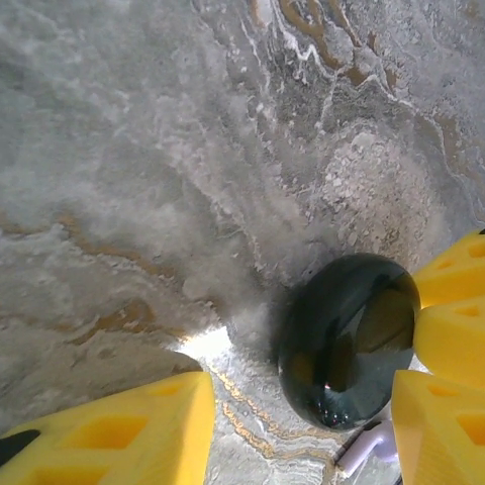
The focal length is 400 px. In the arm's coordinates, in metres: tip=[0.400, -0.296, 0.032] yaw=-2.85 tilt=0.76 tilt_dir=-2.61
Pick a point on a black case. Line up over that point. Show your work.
Black case: at (347, 338)
Going straight down, the gripper lands at: (301, 392)
Offset right in the image ≈ 0.010 m
Offset up in the image ≈ 0.013 m
Image right, in the arm's axes = (cos(yaw), sin(yaw)) = (cos(-2.85), sin(-2.85)) = (-0.958, -0.287)
Image up, in the arm's axes = (-sin(yaw), cos(yaw)) = (0.287, -0.958)
Move = offset right × image right + offset up × image up = 0.010 × (-0.958, -0.287) + 0.013 × (0.287, -0.958) = (-0.006, -0.015) m
Goal = tip + move = (0.400, -0.296) + (-0.006, -0.015) = (0.394, -0.311) m
Distance to move = √((-0.006)² + (-0.015)²) = 0.016 m
Lined up before the move (within 0.02 m)? 0.016 < 0.02, so yes
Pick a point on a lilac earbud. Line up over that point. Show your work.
Lilac earbud: at (371, 447)
Going straight down, the gripper lands at: (301, 392)
Offset right in the image ≈ 0.047 m
Offset up in the image ≈ -0.054 m
Image right, in the arm's axes = (cos(yaw), sin(yaw)) = (cos(-2.85), sin(-2.85)) = (-0.958, -0.287)
Image up, in the arm's axes = (-sin(yaw), cos(yaw)) = (0.287, -0.958)
Move = offset right × image right + offset up × image up = 0.047 × (-0.958, -0.287) + (-0.054) × (0.287, -0.958) = (-0.061, 0.038) m
Goal = tip + move = (0.400, -0.296) + (-0.061, 0.038) = (0.339, -0.258) m
Distance to move = √((-0.061)² + 0.038²) = 0.072 m
Lined up before the move (within 0.02 m)? 0.072 ≥ 0.02, so no
